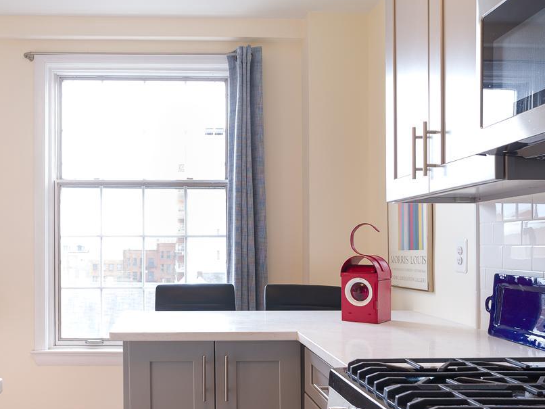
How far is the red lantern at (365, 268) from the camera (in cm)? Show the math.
Opposite edges: (367, 222), (367, 323)
Physical size ≈ 39.5 cm
Size in the image = 323 - 222 = 101 px
Focal length ≈ 540 px
Distance from the camera = focal length * physical size / size in the image = 540 * 39.5 / 101 = 211.2 cm
